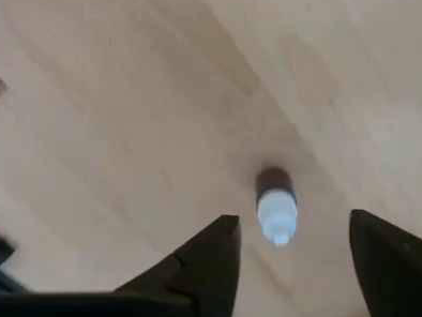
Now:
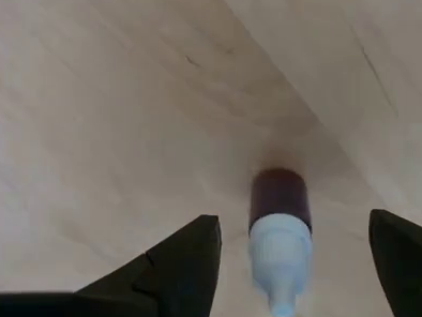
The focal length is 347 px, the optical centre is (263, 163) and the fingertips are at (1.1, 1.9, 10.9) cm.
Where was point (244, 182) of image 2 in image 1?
[251, 177]
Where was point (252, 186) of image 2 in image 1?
[256, 180]
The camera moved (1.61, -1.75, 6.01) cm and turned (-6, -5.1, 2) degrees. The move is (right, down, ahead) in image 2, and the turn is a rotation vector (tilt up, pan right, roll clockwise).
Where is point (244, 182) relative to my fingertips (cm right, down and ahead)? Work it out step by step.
Match in image 1: (251, 177)
Lens distortion: small
Corrected for the turn = (251, 177) rotated by (6, 5.1, -2) degrees = (282, 140)
Parallax in y = 140 - 182 = -42 px
Pixels from centre = 140 - 163 = -23 px
Depth = (focal length * move down - pixels from centre * move ahead) / parallax = (347 * (-1.75) - (-23) * 6.01) / (-42) = (-607.25 - (-138.23)) / (-42) = -469.02 / (-42) = 11.2 cm
Right of the camera = (x - centre x) * depth / focal length = (244 - 263) * 11.2 / 347 = -0.6 cm
Down from the camera = (y - centre y) * depth / focal length = (182 - 163) * 11.2 / 347 = 0.6 cm
Offset = (right, down, depth) - fingertips = (-0.6, 0.6, 11.2) - (1.1, 1.9, 10.9) = (-1.7, -1.3, 0.3) cm
Would the fingertips close on that exact spot? maybe
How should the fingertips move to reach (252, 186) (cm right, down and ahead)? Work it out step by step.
Match in image 1: (256, 180)
Lens distortion: small
Corrected for the turn = (256, 180) rotated by (6, 5.1, -2) degrees = (287, 143)
Parallax in y = 143 - 186 = -43 px
Pixels from centre = 143 - 163 = -20 px
Depth = (focal length * move down - pixels from centre * move ahead) / parallax = (347 * (-1.75) - (-20) * 6.01) / (-43) = (-607.25 - (-120.2)) / (-43) = -487.05 / (-43) = 11.3 cm
Right of the camera = (x - centre x) * depth / focal length = (252 - 263) * 11.3 / 347 = -0.4 cm
Down from the camera = (y - centre y) * depth / focal length = (186 - 163) * 11.3 / 347 = 0.7 cm
Offset = (right, down, depth) - fingertips = (-0.4, 0.7, 11.3) - (1.1, 1.9, 10.9) = (-1.5, -1.2, 0.4) cm
Would the fingertips close on that exact spot? maybe
